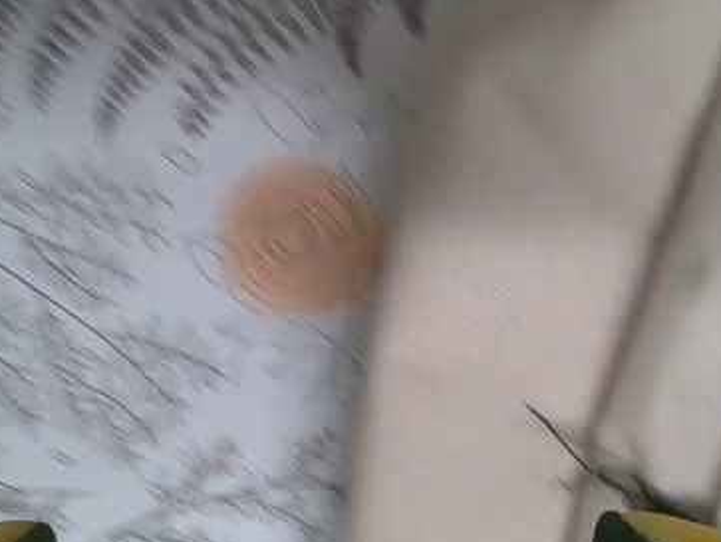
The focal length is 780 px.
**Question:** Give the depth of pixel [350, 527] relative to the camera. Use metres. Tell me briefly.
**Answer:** The camera's distance to pixel [350, 527] comes out to 0.186 m.

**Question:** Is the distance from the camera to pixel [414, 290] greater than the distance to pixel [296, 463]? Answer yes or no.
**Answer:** No.

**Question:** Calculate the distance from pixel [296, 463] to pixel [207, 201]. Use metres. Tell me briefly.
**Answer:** The 3D distance between pixel [296, 463] and pixel [207, 201] comes to 0.074 m.

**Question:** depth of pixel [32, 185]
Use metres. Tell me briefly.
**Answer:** The distance from the camera to pixel [32, 185] is 0.192 m.

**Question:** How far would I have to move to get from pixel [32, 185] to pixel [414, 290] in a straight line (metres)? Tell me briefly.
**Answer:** Between pixel [32, 185] and pixel [414, 290], the distance is 0.100 m.

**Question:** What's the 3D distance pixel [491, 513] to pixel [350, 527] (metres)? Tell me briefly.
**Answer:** Between pixel [491, 513] and pixel [350, 527], the distance is 0.034 m.

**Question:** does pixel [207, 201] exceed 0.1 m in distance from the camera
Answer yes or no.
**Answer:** Yes.

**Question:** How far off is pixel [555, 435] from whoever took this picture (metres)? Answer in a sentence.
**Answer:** Seen from the camera, pixel [555, 435] lies at a depth of 0.185 m.

